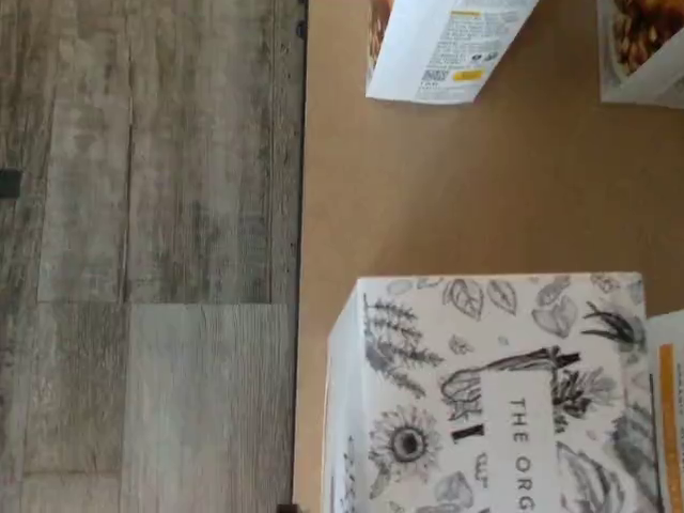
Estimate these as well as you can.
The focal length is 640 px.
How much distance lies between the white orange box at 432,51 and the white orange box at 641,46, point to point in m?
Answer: 0.105m
